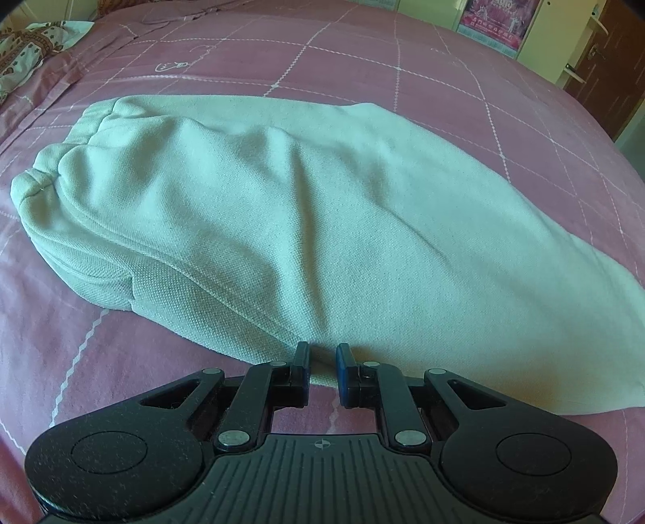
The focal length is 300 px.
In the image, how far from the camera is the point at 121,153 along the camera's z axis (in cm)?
17.4

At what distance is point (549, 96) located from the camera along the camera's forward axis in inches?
24.85

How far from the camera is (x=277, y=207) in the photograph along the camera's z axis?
0.190 metres

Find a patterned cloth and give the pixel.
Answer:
(36, 44)

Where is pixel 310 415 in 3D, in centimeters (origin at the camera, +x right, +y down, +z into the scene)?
(-0.6, 6.9, 14.3)

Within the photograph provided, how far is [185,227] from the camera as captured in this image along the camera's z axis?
0.173 m

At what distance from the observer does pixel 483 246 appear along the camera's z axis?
8.54 inches

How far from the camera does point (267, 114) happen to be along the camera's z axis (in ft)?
0.845

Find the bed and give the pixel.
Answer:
[464, 105]

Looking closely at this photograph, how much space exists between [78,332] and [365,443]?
0.574ft

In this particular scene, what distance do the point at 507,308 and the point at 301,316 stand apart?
14.9 centimetres

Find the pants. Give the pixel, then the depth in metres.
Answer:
[306, 218], 0.193 metres

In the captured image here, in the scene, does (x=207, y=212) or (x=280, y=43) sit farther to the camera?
(x=280, y=43)

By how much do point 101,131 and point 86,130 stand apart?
23mm

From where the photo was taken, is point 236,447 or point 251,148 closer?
point 236,447

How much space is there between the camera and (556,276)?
8.60 inches

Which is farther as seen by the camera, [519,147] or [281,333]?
[519,147]

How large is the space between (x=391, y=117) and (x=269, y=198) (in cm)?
16.6

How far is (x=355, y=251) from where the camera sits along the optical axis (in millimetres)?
192

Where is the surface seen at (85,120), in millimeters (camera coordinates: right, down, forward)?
(-225, -152, 189)
